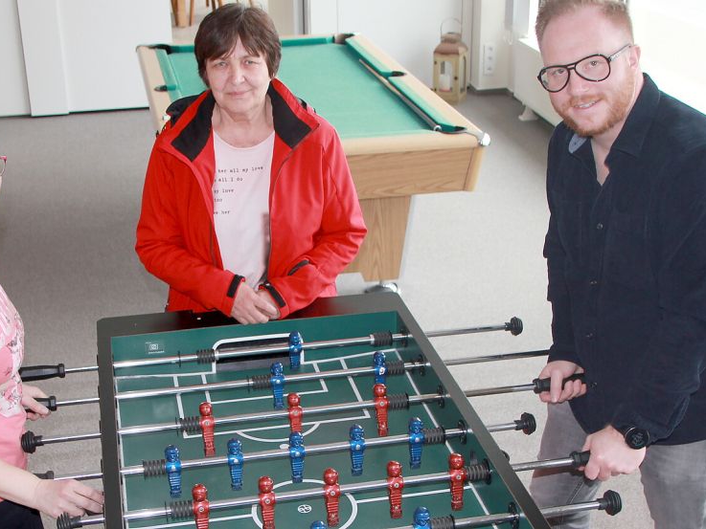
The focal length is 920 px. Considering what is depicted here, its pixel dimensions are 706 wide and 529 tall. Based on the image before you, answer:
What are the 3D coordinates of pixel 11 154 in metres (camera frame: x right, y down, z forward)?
(-2.20, -0.71, 5.80)

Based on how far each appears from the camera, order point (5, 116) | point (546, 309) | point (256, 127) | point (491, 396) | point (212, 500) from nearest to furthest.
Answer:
point (212, 500), point (256, 127), point (491, 396), point (546, 309), point (5, 116)

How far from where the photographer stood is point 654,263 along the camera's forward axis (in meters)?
1.67

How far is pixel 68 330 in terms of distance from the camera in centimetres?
378

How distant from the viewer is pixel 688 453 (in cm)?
182

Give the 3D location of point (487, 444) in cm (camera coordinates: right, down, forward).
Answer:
(23, 31, 158)

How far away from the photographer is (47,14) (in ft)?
20.4

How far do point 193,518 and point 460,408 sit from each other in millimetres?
513

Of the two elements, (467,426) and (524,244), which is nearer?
(467,426)

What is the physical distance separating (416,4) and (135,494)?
5.87 meters

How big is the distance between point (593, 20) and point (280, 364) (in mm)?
896

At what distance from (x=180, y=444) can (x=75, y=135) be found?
4.86m

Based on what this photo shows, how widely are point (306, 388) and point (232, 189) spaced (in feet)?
2.06

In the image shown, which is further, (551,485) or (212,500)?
(551,485)

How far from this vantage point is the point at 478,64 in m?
6.91

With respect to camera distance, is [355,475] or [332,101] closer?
[355,475]

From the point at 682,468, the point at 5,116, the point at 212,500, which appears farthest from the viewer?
the point at 5,116

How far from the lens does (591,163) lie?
1.82 metres

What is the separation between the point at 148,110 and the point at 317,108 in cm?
329

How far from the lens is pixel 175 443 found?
1729mm

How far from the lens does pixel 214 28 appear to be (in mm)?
2164

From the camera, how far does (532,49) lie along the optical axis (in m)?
6.12

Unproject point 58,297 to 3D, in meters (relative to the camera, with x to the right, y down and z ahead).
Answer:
(-1.32, 0.15, 4.06)
